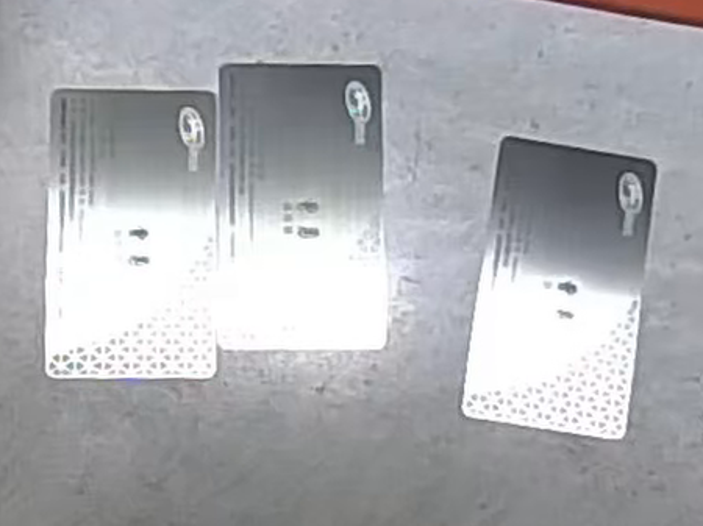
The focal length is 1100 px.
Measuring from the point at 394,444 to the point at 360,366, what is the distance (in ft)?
0.084

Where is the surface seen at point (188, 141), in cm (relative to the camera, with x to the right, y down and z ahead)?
(-5.0, -3.7, 33.7)

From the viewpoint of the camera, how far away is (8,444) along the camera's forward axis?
1.057ft

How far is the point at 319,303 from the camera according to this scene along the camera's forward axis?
1.097 feet

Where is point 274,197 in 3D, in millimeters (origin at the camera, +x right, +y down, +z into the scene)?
(-24, -20, 337)

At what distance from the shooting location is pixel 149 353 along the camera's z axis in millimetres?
328

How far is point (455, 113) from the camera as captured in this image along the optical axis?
1.134 feet

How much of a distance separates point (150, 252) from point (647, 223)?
155 mm

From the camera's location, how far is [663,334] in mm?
344

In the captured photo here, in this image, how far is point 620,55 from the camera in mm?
353

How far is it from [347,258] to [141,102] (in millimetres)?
80

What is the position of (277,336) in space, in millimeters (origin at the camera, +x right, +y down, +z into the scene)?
(-23, 22, 332)

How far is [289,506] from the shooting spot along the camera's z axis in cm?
32.7

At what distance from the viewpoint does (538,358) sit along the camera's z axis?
1.115 ft

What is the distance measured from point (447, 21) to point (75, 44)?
11.6cm

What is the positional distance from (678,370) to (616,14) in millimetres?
114

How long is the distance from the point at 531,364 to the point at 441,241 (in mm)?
47

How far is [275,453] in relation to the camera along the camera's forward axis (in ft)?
1.078
